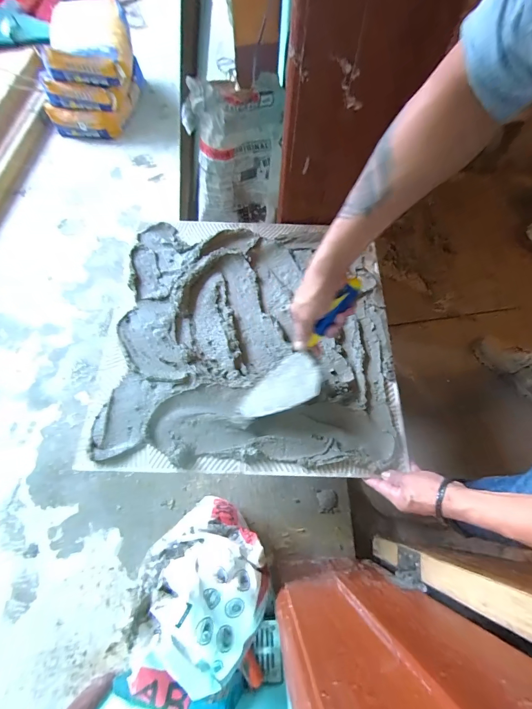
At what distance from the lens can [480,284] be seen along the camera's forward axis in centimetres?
122.2

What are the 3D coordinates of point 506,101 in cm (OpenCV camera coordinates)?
(20.0, -21.0, 25.3)

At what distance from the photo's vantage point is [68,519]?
0.752 m

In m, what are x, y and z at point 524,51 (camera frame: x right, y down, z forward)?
(0.189, -0.221, 0.223)

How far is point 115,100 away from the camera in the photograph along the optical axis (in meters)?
1.167

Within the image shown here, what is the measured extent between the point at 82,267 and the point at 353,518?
118.9cm

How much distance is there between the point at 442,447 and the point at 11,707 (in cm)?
124.9

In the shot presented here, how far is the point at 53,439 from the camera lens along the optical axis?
0.824 metres

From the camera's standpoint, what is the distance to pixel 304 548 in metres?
0.756

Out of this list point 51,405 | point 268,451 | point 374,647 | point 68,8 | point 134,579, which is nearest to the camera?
point 374,647

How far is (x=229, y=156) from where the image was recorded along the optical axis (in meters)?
0.688

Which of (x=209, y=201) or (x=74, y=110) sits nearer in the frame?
(x=209, y=201)

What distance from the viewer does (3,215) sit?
1032mm

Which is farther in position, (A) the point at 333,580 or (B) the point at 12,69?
(B) the point at 12,69

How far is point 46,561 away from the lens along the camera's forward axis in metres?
0.714

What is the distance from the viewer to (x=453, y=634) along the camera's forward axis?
37.2cm

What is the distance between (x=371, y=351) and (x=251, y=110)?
55.2 centimetres

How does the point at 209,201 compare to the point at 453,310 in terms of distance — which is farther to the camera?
the point at 453,310

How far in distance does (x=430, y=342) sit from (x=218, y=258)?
910 mm

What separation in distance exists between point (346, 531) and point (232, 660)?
396 millimetres

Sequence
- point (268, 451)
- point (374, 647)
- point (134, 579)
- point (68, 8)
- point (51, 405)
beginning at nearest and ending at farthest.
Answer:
1. point (374, 647)
2. point (268, 451)
3. point (134, 579)
4. point (51, 405)
5. point (68, 8)

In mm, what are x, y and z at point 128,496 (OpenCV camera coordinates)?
(-354, 366, 785)

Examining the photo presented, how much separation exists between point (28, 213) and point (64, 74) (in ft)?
1.619
